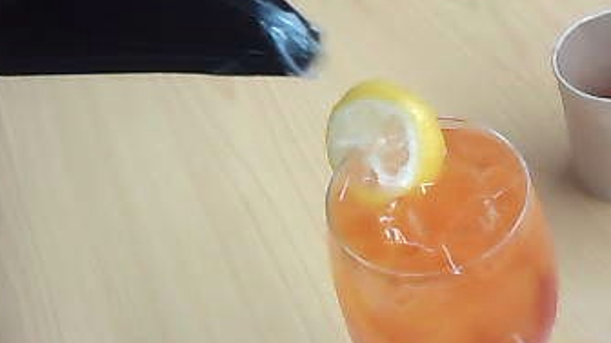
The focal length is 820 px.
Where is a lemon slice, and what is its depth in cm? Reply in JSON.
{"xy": [382, 124], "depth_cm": 27.1}
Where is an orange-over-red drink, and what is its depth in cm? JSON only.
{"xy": [442, 267], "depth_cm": 23.9}
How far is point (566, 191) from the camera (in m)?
0.503
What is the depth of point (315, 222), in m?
0.522
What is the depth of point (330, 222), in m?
0.256
